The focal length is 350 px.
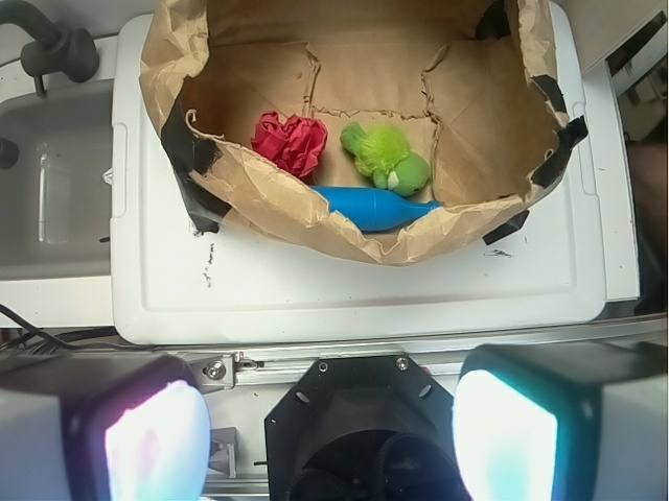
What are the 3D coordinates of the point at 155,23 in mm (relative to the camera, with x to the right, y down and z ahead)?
(-93, -133, 186)

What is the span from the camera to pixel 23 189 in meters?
0.334

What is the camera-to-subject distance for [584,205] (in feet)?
0.891

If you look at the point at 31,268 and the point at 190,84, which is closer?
the point at 190,84

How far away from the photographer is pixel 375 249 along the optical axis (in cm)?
15.8

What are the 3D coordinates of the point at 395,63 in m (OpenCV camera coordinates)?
(0.066, -0.164, 0.287)

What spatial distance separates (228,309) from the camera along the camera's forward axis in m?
0.284

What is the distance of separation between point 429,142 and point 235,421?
0.281 metres

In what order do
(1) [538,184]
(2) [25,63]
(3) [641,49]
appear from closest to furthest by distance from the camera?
(1) [538,184]
(3) [641,49]
(2) [25,63]

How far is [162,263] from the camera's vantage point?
0.949 ft

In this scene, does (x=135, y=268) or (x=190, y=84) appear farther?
(x=135, y=268)

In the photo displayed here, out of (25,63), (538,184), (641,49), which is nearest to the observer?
(538,184)

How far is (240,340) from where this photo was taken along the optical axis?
0.923ft

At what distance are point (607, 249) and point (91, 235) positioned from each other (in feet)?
1.523

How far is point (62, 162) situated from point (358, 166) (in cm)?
29.9

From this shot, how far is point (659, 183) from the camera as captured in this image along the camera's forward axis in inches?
10.58

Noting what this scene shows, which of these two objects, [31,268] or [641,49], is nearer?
[641,49]

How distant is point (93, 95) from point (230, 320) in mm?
261

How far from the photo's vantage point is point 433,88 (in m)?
0.283

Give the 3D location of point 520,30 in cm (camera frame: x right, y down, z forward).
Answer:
(10.8, -12.0, 17.1)

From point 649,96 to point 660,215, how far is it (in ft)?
0.357

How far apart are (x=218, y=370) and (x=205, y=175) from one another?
0.559ft

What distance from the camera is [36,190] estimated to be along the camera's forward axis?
1.092 ft
